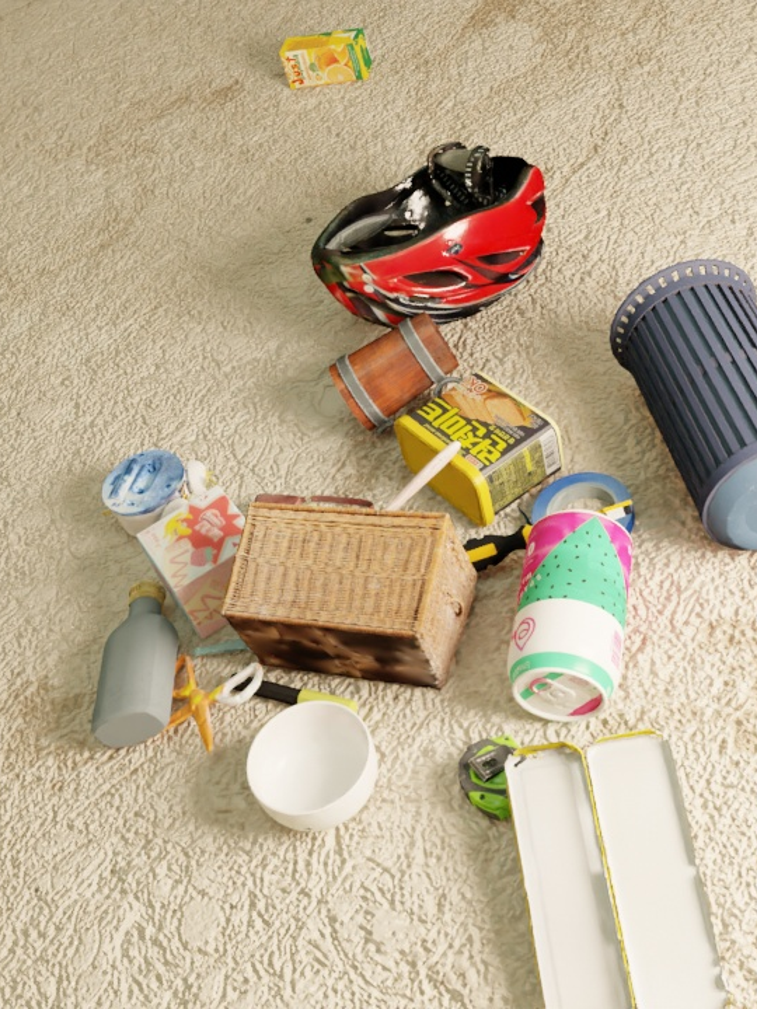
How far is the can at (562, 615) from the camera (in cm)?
105.2
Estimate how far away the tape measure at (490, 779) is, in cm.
100.1
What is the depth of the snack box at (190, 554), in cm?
121.1
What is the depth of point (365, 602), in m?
1.047
